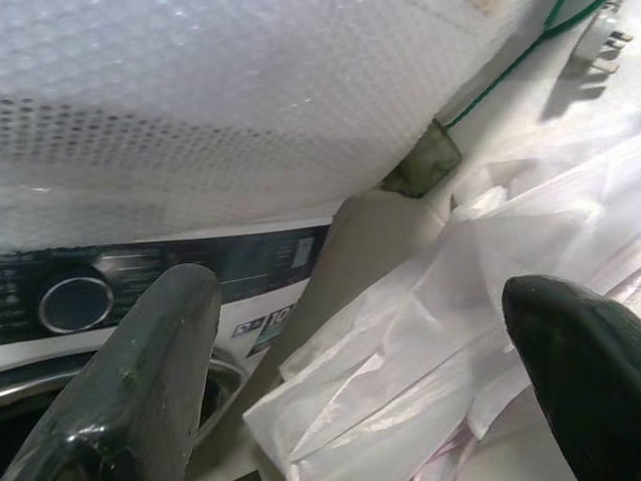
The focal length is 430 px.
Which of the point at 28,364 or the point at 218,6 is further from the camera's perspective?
the point at 28,364

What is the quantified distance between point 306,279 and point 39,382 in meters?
0.31

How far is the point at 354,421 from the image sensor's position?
0.50 m

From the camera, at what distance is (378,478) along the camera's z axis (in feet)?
1.57

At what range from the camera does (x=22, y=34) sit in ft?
0.57

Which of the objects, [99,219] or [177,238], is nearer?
[99,219]

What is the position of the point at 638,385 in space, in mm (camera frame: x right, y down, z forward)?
(46, 21, 62)

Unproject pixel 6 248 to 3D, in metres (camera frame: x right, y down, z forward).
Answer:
(-0.200, 0.005, 0.274)

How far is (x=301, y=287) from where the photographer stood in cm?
57.3

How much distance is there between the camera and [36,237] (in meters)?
0.28

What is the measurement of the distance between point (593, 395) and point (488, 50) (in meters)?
0.36

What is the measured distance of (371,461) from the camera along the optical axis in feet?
1.58

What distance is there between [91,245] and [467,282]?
1.075 feet

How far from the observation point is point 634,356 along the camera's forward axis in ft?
0.21

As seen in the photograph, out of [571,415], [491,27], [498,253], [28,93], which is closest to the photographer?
[571,415]

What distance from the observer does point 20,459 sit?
0.177 feet

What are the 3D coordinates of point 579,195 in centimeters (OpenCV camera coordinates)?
(22.6, -3.9, 37.2)

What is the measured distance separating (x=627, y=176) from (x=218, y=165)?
0.33 m

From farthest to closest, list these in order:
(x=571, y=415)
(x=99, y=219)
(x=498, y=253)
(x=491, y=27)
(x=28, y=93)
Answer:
1. (x=498, y=253)
2. (x=491, y=27)
3. (x=99, y=219)
4. (x=28, y=93)
5. (x=571, y=415)

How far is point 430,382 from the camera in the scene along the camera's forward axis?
44.6 centimetres

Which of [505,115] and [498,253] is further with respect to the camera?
[505,115]

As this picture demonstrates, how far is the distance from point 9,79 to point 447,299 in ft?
1.26

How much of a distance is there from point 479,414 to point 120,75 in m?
0.41
